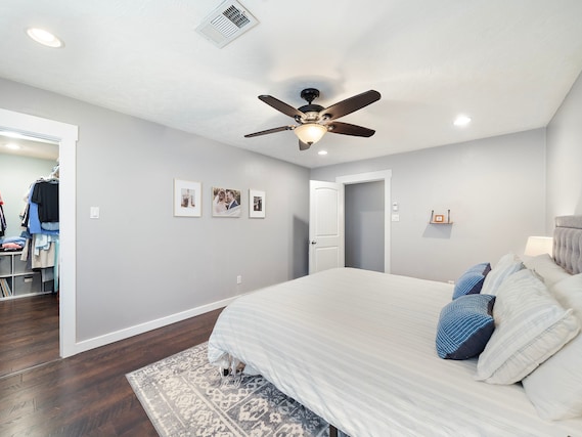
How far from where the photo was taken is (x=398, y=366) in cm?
114

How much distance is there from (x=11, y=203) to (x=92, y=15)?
488cm

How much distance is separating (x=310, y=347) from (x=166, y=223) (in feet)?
7.60

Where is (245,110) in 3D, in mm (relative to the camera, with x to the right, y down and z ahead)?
(-461, -1086, 2446)

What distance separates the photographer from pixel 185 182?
306 centimetres

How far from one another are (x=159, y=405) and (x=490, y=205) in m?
4.16

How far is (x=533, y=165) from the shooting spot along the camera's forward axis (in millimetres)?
3116

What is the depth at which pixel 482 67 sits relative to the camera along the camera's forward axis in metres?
1.83

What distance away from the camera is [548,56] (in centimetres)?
172

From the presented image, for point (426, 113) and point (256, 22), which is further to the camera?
point (426, 113)

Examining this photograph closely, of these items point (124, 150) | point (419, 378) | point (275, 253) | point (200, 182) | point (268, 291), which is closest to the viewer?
point (419, 378)

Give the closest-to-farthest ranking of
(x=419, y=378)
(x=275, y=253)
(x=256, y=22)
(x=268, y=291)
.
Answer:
(x=419, y=378)
(x=256, y=22)
(x=268, y=291)
(x=275, y=253)

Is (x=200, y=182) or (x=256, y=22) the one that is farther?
(x=200, y=182)

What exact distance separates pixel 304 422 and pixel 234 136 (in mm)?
3011

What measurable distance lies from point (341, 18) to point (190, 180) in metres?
2.43

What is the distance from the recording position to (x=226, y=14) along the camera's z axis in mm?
1292

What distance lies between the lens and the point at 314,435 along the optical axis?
1456 millimetres

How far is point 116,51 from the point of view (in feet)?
5.17

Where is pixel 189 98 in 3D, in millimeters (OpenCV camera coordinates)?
(-934, -1094, 2202)

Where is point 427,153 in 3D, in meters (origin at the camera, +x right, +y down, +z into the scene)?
(2.02, -0.98, 3.82)

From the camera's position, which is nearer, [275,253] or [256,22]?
[256,22]

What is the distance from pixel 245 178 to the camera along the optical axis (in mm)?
3842

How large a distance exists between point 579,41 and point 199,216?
3532 mm
